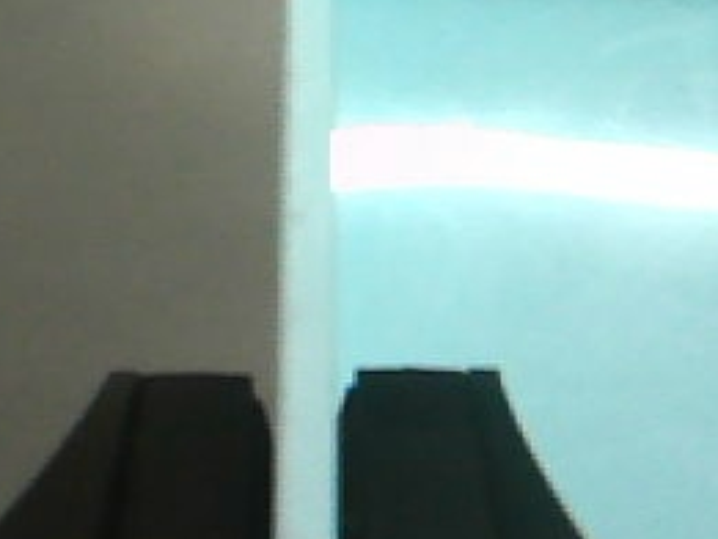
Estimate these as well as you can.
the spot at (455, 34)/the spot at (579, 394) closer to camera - the spot at (579, 394)
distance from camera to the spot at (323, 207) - 11.5 centimeters
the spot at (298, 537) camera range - 9.3 centimeters
